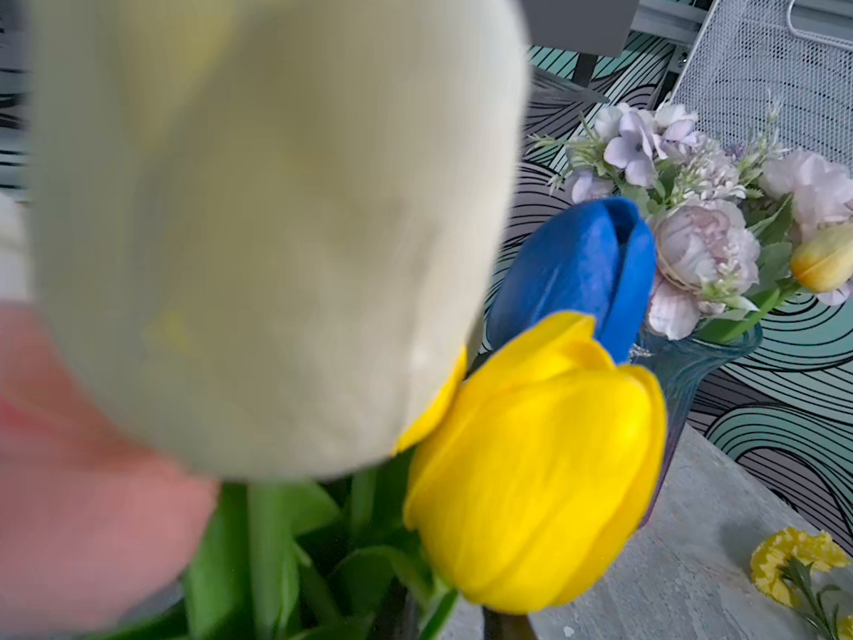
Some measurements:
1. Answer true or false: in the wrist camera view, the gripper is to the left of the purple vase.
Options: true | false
true
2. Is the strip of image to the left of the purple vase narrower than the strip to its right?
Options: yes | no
no
